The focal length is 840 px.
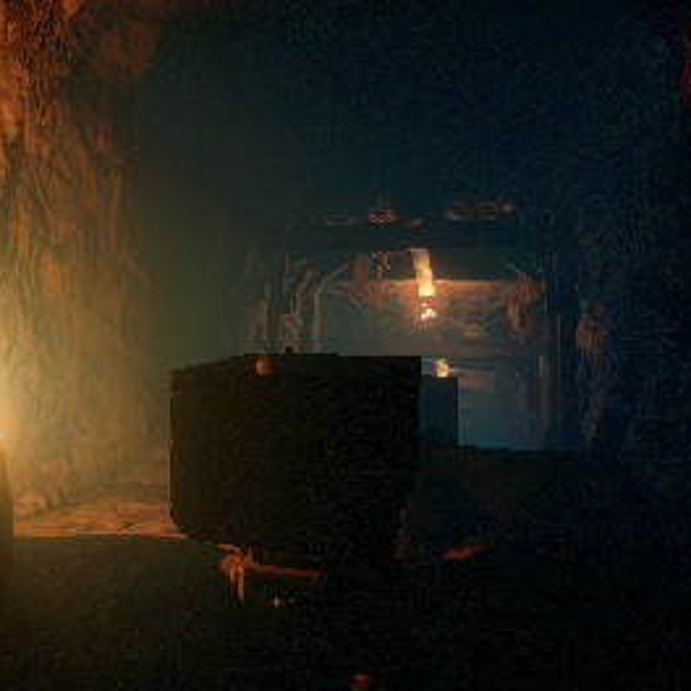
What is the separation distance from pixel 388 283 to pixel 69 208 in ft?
33.9

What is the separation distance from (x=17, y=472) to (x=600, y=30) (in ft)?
24.4

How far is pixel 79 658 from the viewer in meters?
4.18

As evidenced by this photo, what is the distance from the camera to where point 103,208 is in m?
7.85

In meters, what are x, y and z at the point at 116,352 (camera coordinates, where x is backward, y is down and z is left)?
(-8.13, 0.06, 2.30)

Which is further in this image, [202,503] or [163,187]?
[163,187]

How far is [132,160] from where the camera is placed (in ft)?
27.7

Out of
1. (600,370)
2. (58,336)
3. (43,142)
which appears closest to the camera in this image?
(43,142)

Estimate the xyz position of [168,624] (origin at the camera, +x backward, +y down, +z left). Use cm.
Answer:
(-476, 159, 102)

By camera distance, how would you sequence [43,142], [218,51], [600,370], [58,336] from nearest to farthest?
[43,142] → [58,336] → [218,51] → [600,370]

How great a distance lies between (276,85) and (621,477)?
5.95 metres

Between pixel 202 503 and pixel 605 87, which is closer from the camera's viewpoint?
pixel 202 503

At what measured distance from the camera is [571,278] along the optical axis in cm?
1276

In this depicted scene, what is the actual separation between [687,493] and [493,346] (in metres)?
11.8

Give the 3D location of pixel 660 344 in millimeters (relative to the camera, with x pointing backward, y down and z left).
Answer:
(-7864, -33, -2563)

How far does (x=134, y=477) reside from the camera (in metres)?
7.94

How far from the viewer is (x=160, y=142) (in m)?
9.97

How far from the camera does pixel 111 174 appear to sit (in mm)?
7827

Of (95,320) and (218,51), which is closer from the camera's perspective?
(95,320)

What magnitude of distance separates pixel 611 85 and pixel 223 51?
4.29 meters

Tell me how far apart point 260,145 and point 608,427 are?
6128 millimetres

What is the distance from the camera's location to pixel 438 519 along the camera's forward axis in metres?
6.86

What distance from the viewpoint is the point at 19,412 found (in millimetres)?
6875
